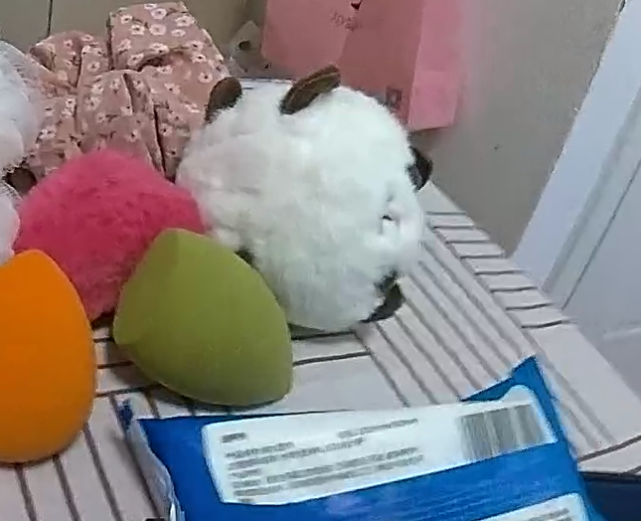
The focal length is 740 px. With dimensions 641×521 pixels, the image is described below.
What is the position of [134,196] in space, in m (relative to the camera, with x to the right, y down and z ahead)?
(-0.053, -0.019, 0.209)

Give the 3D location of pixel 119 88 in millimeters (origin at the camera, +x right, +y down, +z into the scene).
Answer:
(-69, -62, 251)

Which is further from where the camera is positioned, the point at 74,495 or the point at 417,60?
the point at 417,60

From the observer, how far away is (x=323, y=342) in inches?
9.26

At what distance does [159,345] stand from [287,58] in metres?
0.851

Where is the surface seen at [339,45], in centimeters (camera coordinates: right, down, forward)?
(2.6, -27.0, 90.2)

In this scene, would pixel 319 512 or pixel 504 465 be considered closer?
pixel 319 512

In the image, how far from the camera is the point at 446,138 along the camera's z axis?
0.875m

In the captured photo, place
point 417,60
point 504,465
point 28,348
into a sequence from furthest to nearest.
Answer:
1. point 417,60
2. point 504,465
3. point 28,348

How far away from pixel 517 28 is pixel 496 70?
5.6 cm

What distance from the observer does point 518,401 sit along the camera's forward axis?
19.2 cm

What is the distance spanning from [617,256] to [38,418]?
89.9 centimetres

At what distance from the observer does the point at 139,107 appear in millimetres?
252

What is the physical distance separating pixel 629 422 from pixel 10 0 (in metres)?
0.962

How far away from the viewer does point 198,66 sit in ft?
0.914

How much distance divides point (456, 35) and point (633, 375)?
703 mm

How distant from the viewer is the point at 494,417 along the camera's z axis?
0.187 metres

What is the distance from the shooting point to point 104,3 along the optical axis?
1023 millimetres

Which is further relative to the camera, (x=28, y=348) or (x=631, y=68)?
(x=631, y=68)

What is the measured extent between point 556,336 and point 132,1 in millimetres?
953

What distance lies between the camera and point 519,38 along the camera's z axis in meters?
0.767

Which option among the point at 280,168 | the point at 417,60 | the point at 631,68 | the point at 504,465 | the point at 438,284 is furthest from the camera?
the point at 417,60

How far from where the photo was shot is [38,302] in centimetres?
15.5
